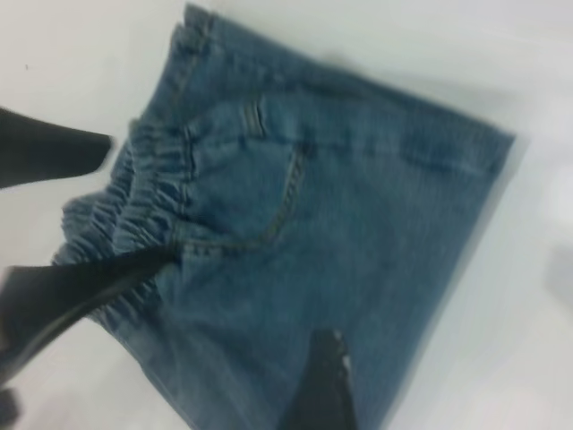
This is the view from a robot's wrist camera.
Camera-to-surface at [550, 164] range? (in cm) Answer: 26.1 cm
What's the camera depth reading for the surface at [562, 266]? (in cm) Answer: 26.0 cm
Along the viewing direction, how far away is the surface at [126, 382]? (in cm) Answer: 44.4 cm
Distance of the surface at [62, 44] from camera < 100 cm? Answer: yes
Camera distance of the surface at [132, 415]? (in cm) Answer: 43.9 cm
